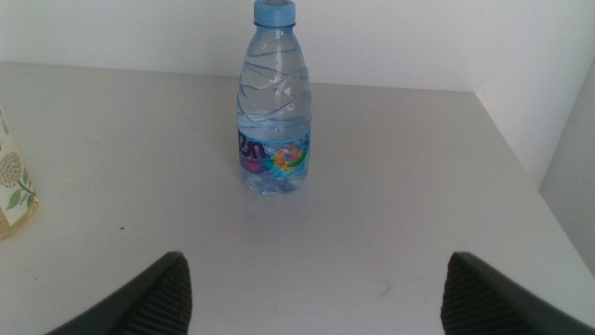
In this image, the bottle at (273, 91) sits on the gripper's left.
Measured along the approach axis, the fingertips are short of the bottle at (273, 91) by 24 centimetres.
